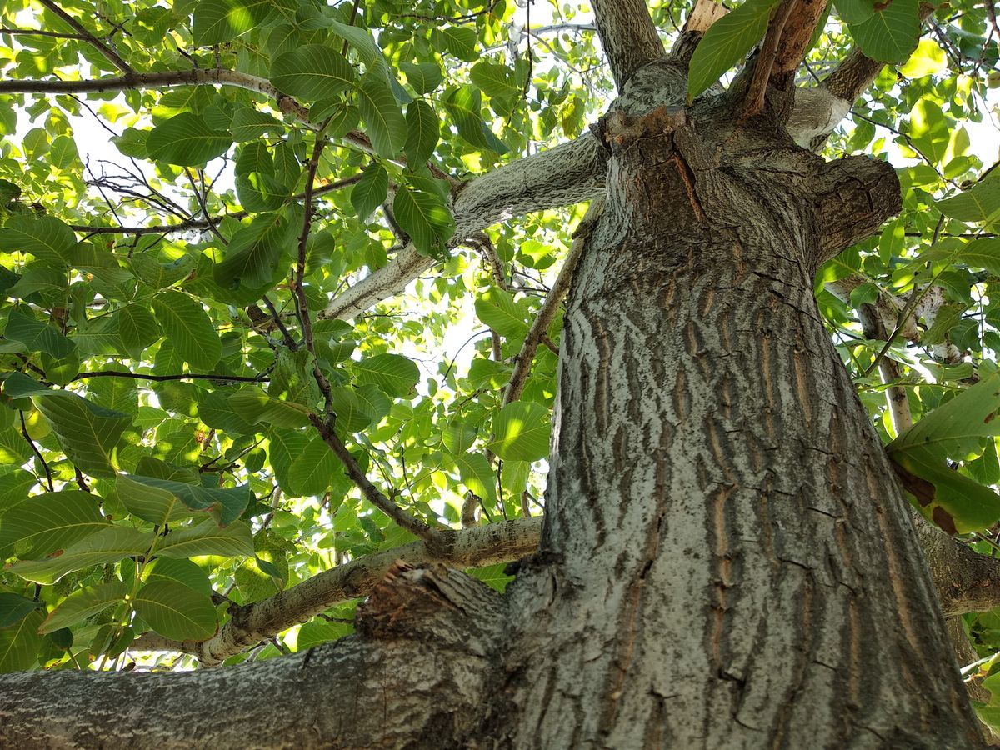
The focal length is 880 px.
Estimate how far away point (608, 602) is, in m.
0.736
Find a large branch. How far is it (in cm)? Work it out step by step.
Position in the image: (350, 587)
Edge pixels: (134, 647), (539, 521)
Apparent size = sqrt((539 - 134)**2 + (647 - 521)**2) = 424 px
Physical size ~ 64.1 cm
Depth = focal length * physical size / apparent size = 880 * 64.1 / 424 = 133.0 cm
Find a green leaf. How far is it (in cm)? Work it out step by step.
Position in the image: (85, 555)
Edge pixels: (9, 571), (151, 535)
Apparent size = sqrt((151 - 9)**2 + (571 - 535)**2) = 146 px
Physical size ~ 13.5 cm
Depth = focal length * physical size / apparent size = 880 * 13.5 / 146 = 81.4 cm
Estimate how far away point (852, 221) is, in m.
1.280
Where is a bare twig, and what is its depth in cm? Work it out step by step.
Position in the image: (551, 304)
Edge pixels: (505, 404), (599, 198)
Apparent size = sqrt((599 - 505)**2 + (404 - 198)**2) = 226 px
Physical size ~ 45.1 cm
Depth = focal length * physical size / apparent size = 880 * 45.1 / 226 = 175.6 cm
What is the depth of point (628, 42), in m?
1.799
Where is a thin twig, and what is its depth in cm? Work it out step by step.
Position in the image: (303, 268)
Edge pixels: (317, 136), (327, 404)
Apparent size = sqrt((327 - 317)**2 + (404 - 136)**2) = 268 px
Physical size ~ 38.3 cm
Depth = focal length * physical size / apparent size = 880 * 38.3 / 268 = 125.8 cm
